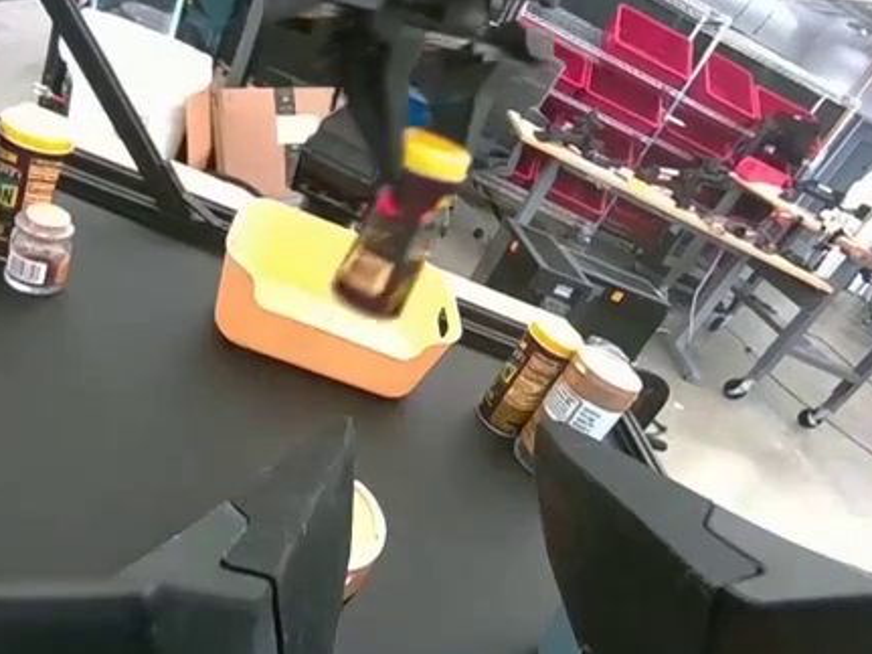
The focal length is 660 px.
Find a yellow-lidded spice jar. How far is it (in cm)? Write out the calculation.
Position in the image: (549, 345)
Edges: (489, 428), (566, 321)
Size in the image = sqrt((566 - 489)**2 + (428 - 321)**2) = 132 px
True size ~ 11.8 cm
Distance = focal length * true size / size in the image = 660 * 11.8 / 132 = 59.0 cm
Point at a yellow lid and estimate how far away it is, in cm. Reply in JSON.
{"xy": [33, 126], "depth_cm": 46.3}
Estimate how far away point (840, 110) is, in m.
4.53
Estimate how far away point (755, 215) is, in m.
3.61
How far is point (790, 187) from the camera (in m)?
3.77
